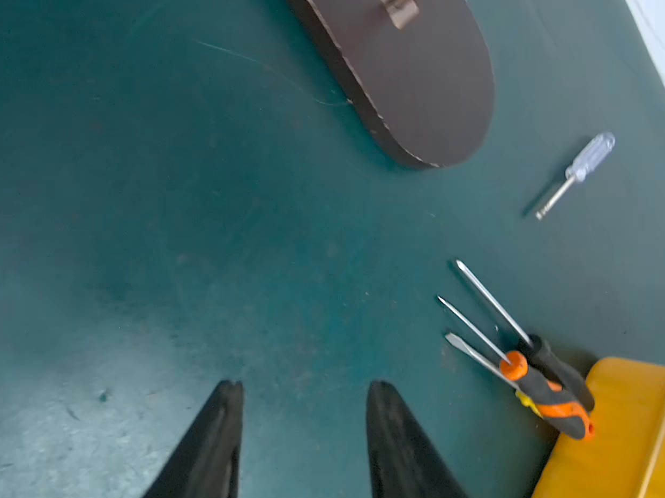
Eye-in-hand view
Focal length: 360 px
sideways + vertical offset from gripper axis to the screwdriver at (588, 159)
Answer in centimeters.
right by 26.8, down by 3.3
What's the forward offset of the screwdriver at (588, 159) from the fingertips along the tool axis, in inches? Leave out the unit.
10.2
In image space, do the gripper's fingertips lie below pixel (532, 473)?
no
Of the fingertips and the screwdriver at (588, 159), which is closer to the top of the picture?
the screwdriver at (588, 159)
